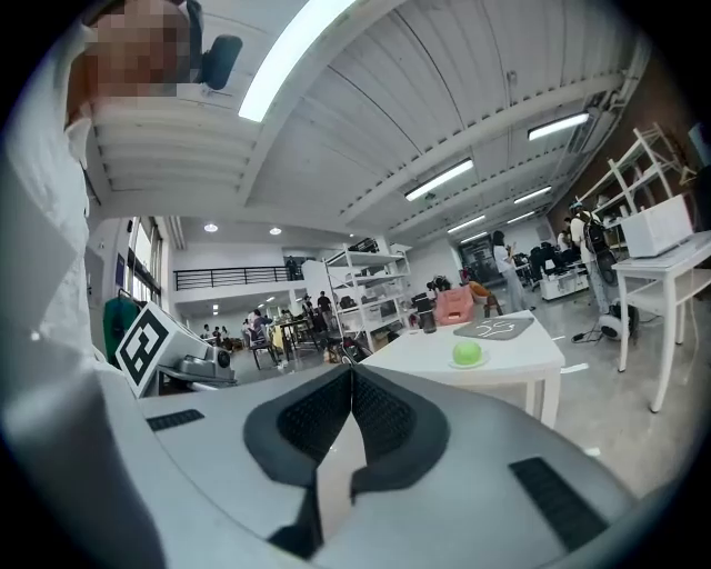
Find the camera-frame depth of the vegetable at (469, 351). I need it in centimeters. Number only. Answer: 46.4
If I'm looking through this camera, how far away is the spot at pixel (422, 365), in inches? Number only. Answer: 23.0
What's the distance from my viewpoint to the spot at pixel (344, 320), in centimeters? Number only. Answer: 278.1
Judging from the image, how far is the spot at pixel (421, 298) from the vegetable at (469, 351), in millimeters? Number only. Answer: 549
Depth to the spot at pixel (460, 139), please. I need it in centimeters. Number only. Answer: 166.5
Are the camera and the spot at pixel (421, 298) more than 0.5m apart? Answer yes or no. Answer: Yes
